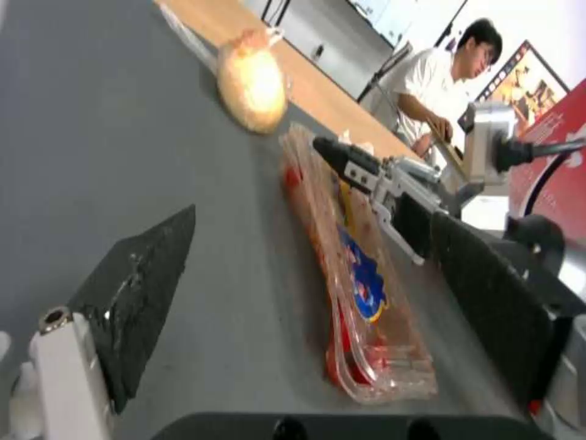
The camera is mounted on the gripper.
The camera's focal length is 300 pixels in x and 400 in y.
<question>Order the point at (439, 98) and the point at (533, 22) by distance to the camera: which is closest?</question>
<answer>The point at (439, 98).</answer>
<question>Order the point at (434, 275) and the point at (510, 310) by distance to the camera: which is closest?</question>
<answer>The point at (510, 310).</answer>
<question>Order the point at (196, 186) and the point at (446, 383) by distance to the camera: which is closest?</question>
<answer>The point at (196, 186).</answer>
